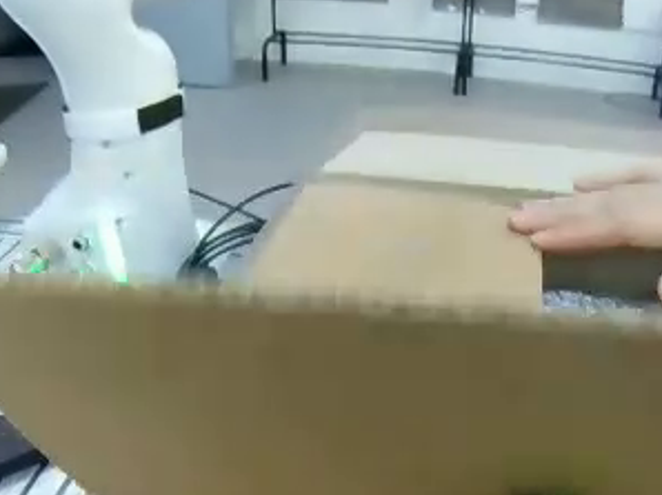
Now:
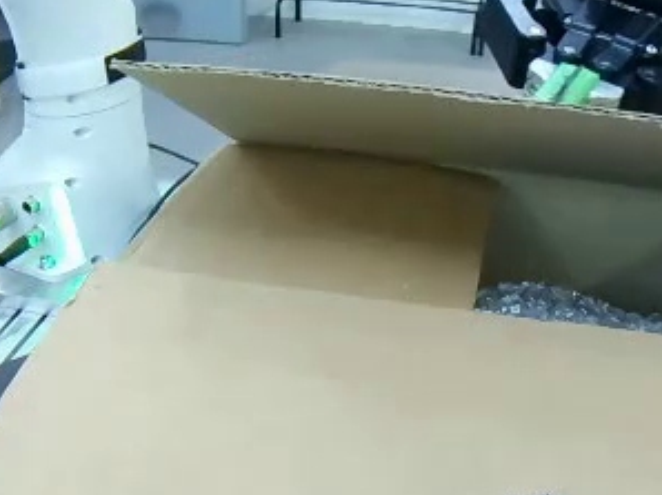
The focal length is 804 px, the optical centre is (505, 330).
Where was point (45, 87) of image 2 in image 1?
[89, 132]
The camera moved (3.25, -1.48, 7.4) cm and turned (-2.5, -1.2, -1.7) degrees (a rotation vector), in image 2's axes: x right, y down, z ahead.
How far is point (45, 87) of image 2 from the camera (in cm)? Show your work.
In image 1: (89, 132)
Lens distortion: too large to triangulate
Depth ≈ 56.1 cm
